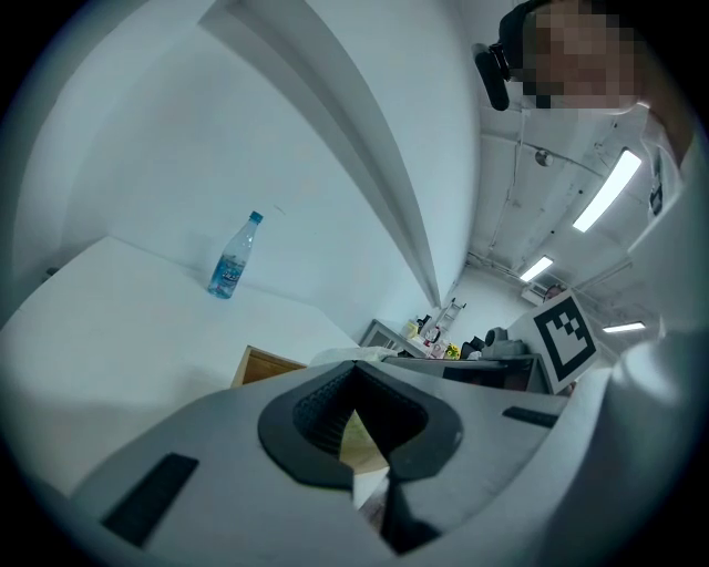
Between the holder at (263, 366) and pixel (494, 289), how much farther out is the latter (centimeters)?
roughly 335.4 centimeters
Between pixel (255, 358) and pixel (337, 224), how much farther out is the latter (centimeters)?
roughly 51.1 centimeters
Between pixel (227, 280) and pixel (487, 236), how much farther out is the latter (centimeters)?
roughly 231.9 centimeters
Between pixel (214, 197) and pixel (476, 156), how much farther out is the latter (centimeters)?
roughly 95.0 centimeters
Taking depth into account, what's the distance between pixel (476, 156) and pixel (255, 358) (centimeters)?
roughly 230.7 centimeters
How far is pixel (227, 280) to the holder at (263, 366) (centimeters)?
roughly 27.9 centimeters
